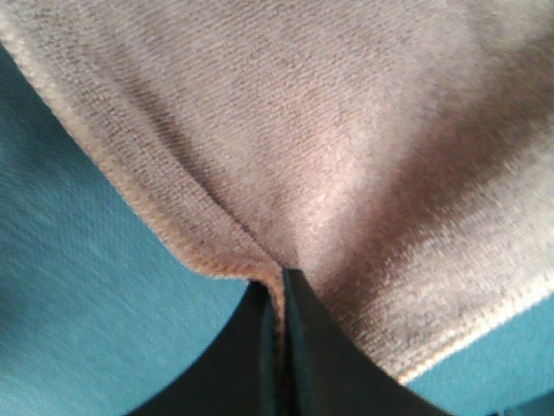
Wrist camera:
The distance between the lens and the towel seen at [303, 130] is 14 cm.
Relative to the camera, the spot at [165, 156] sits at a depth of 13 cm.
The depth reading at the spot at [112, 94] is 13 cm.
